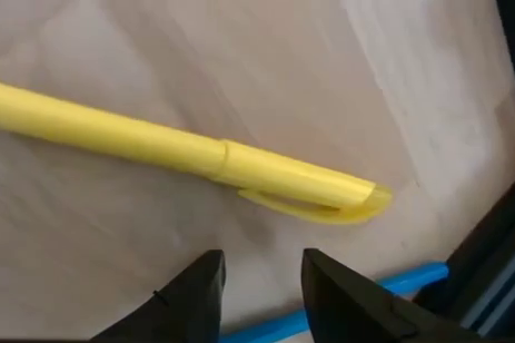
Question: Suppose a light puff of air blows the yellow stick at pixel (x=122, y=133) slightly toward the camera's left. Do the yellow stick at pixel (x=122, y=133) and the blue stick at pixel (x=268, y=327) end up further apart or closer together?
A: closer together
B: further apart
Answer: B

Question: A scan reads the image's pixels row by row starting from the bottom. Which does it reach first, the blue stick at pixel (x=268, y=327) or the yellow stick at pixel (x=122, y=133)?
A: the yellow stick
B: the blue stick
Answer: B

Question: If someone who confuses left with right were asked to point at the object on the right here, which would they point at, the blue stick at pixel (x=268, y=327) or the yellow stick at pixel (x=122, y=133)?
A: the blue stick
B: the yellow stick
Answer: B

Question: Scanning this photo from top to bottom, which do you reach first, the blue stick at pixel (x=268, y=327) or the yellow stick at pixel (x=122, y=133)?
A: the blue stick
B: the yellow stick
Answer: B

